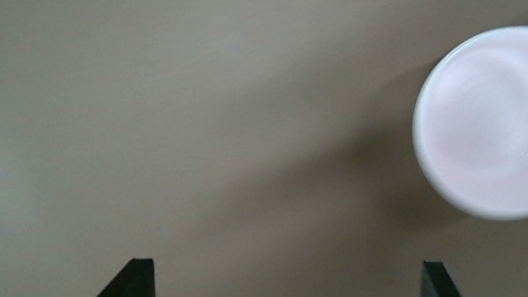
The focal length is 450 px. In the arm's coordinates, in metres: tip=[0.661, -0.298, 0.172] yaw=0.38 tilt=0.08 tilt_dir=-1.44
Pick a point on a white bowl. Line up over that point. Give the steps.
White bowl: pixel (513, 114)
Going straight down, the gripper lands at: (309, 145)
Offset right in the picture ≈ 0.147 m
Offset up in the picture ≈ 0.022 m
Picture right, in the arm's axes = (cos(yaw), sin(yaw)) = (cos(0.38), sin(0.38)) = (0.929, 0.371)
Picture up, in the arm's axes = (-sin(yaw), cos(yaw)) = (-0.371, 0.929)
Move = offset right · picture right + offset up · picture up = 0.147 · (0.929, 0.371) + 0.022 · (-0.371, 0.929) = (0.128, 0.075) m
Target = tip + move = (0.661, -0.298) + (0.128, 0.075) = (0.789, -0.223) m
Distance to move = √(0.128² + 0.075²) = 0.148 m
Lined up before the move (within 0.02 m)? 0.148 ≥ 0.02, so no
